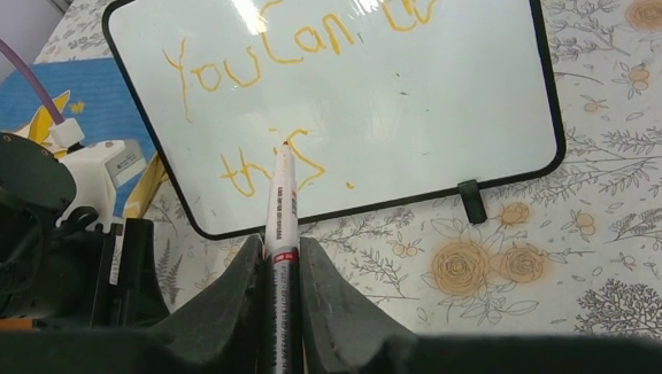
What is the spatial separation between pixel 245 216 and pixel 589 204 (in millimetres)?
257

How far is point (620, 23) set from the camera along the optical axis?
427mm

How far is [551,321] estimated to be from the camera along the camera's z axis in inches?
12.99

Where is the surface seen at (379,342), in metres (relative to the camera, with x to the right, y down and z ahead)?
(0.007, 0.023, 0.075)

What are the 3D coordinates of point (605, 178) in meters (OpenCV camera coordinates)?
(0.191, -0.006, 0.365)

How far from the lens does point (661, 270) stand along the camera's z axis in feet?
1.06

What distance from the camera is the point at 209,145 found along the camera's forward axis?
394mm

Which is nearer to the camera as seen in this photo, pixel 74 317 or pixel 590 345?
pixel 590 345

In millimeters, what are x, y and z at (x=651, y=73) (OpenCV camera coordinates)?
(240, -85, 395)

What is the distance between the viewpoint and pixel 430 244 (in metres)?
0.38

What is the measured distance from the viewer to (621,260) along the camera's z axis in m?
0.34

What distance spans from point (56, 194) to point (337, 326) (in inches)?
9.21

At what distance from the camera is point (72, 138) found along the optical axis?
379mm

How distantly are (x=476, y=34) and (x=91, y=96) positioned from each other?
0.54 m

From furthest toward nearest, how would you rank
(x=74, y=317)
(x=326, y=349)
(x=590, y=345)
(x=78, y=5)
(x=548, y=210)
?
(x=78, y=5)
(x=548, y=210)
(x=74, y=317)
(x=326, y=349)
(x=590, y=345)

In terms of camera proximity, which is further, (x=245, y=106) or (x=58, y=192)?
(x=245, y=106)

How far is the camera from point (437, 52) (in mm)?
330

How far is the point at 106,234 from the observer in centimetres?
34.5

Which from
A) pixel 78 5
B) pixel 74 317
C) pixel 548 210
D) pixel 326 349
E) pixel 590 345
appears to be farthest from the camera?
pixel 78 5

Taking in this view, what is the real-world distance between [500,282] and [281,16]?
0.24 meters

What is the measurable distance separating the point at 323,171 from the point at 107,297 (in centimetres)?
18.3

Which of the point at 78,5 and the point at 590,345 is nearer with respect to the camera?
the point at 590,345

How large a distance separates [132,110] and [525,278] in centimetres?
45.8
